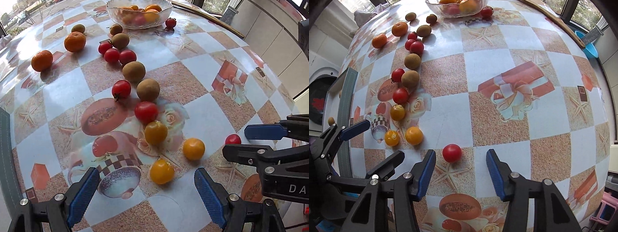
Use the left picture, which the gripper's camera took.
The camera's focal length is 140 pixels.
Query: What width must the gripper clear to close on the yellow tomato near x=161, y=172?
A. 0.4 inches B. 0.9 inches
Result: B.
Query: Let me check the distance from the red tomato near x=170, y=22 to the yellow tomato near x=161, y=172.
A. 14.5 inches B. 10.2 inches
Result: B.
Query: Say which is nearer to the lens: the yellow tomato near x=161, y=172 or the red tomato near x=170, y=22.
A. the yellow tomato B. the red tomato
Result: A.
